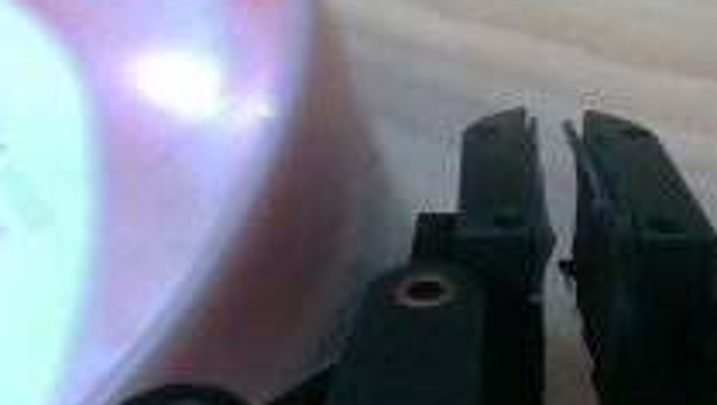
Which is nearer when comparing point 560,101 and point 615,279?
point 615,279

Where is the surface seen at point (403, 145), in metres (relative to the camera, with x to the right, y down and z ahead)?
(0.009, -0.011, 0.144)

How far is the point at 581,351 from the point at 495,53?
0.071m

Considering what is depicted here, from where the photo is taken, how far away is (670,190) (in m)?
0.074

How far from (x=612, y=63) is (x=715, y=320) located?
87 mm

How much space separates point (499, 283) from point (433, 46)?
89mm

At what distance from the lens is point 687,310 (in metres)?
0.070

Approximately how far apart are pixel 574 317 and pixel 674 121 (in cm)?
5.3

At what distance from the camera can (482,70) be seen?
147 millimetres

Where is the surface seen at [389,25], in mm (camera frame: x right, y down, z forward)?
(7, -38, 158)

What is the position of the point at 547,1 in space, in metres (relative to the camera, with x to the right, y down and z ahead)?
(0.040, -0.042, 0.151)

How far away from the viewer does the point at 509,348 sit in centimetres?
7.6

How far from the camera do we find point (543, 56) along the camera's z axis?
145mm

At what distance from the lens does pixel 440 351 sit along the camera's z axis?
6.3 cm

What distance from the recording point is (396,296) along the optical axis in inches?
2.74

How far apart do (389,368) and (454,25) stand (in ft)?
0.352

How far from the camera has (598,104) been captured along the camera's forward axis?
0.449 ft

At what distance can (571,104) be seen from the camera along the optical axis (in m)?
0.138
